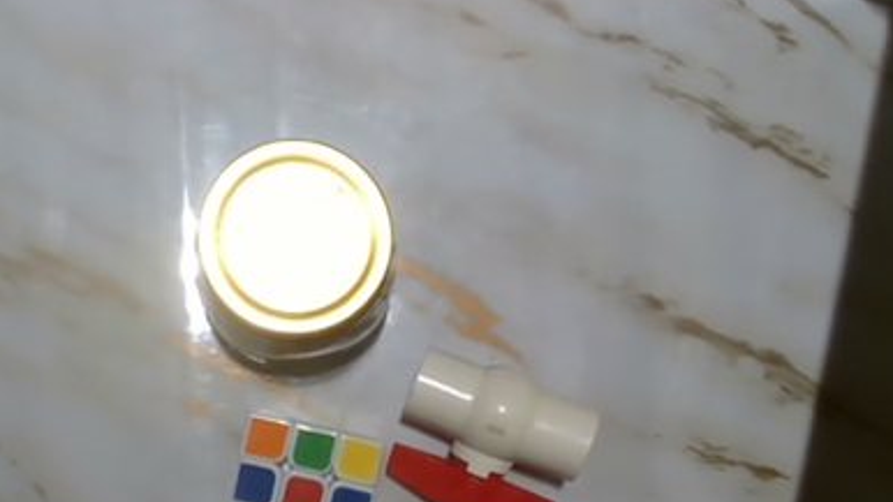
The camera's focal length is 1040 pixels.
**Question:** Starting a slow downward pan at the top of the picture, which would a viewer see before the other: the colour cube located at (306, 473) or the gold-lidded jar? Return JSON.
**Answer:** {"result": "the gold-lidded jar"}

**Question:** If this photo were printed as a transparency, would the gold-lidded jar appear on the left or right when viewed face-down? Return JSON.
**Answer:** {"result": "right"}

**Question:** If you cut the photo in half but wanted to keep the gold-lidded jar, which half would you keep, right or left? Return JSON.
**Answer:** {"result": "left"}

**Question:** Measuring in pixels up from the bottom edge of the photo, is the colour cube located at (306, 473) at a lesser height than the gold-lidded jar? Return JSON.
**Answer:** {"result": "yes"}

